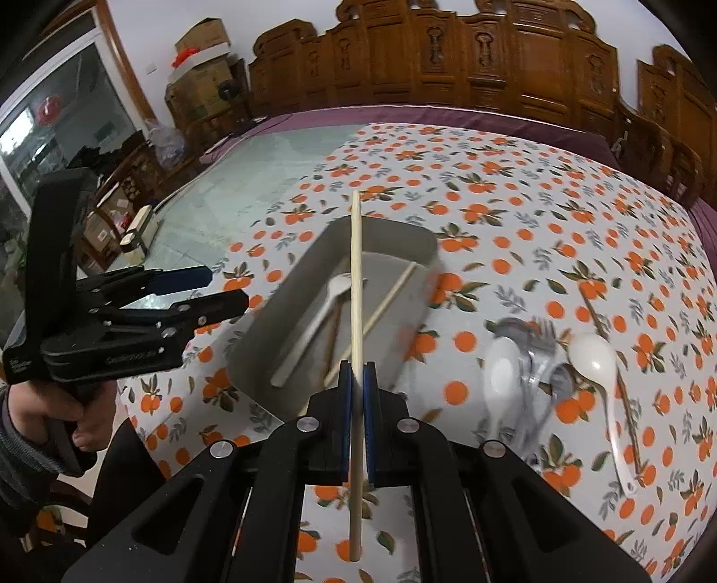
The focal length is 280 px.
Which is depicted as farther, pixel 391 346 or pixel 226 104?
pixel 226 104

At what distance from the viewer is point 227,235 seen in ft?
1.467

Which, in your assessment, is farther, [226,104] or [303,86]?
[226,104]

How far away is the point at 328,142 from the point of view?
0.590 m

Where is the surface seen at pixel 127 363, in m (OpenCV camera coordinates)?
(-0.111, 0.029, 0.097)

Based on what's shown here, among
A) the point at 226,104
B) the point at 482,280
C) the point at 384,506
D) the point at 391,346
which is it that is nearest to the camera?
the point at 384,506

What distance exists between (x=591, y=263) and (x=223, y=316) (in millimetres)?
383

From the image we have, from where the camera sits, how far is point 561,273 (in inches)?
9.73

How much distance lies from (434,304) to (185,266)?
1.398 ft

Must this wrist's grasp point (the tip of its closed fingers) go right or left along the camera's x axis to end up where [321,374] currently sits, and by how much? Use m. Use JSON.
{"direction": "left", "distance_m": 0.034}

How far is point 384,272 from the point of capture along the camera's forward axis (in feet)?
0.985

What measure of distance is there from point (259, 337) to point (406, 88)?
1312 mm

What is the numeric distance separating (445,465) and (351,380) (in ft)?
0.179

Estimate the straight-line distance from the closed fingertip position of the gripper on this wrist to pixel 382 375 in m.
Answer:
0.106

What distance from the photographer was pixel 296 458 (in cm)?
6.5

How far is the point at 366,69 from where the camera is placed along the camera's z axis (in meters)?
1.007

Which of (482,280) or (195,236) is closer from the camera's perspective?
(482,280)

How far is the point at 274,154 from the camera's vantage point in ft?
2.097

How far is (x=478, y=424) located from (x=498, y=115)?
1135 millimetres

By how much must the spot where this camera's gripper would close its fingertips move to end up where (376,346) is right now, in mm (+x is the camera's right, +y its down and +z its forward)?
(17, 3, 122)

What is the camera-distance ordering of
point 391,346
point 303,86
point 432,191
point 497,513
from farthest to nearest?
point 303,86
point 432,191
point 391,346
point 497,513

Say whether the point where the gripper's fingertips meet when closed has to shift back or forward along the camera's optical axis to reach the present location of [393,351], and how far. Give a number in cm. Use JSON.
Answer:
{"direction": "forward", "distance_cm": 11.0}

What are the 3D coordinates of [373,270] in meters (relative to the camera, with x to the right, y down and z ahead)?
(0.019, -0.036, 0.305)

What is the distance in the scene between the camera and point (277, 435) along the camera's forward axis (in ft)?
0.237

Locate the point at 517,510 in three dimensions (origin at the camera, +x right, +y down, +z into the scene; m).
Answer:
(0.037, 0.047, 0.042)

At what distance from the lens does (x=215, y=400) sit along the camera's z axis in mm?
255

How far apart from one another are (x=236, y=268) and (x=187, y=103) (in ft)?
6.175
